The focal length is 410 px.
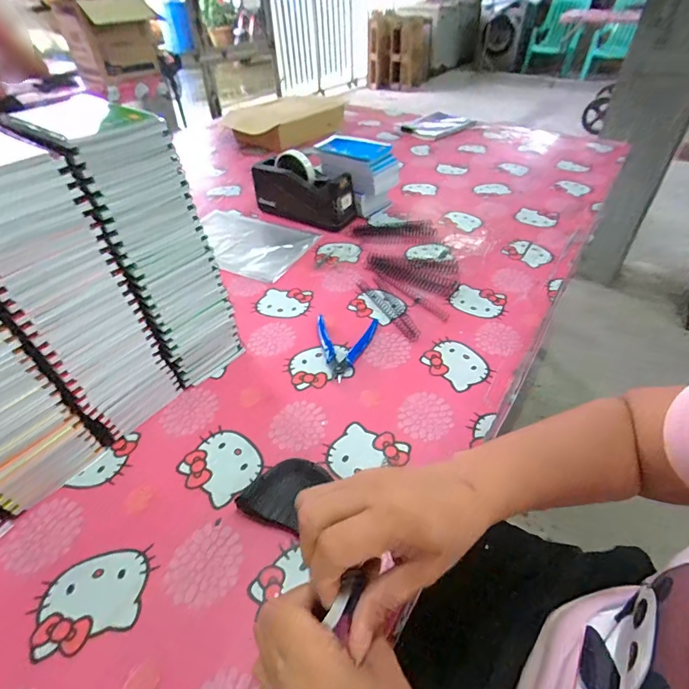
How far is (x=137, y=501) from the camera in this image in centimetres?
40.1

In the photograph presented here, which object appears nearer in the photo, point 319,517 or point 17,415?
point 319,517

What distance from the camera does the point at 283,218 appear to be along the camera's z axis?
2.671 feet

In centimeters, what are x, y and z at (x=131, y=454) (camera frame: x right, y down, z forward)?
(-23.0, 11.8, 44.1)

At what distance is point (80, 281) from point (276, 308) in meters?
0.294

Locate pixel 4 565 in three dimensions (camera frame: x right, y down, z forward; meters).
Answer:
(-0.299, 0.194, 0.360)

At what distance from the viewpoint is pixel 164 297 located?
42.5 centimetres

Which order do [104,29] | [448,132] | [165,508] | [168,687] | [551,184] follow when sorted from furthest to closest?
[104,29] → [448,132] → [551,184] → [165,508] → [168,687]

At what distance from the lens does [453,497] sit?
0.769 feet

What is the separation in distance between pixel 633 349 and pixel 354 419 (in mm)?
1727

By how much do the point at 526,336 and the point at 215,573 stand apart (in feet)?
1.555

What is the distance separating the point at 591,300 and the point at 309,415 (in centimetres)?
174.1

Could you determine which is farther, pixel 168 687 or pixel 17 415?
pixel 17 415

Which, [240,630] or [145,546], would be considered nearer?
[240,630]

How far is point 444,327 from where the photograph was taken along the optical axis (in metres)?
0.576

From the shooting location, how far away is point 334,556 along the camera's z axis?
0.652ft

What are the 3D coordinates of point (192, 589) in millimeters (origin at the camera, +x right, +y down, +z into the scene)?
(-127, 206, 344)

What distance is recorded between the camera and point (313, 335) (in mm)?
568

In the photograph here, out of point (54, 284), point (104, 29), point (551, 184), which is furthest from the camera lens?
point (104, 29)

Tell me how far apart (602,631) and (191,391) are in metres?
0.453

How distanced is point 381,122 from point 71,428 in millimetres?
1253

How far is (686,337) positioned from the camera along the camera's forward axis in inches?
69.02

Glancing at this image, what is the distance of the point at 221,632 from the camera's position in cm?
32.4
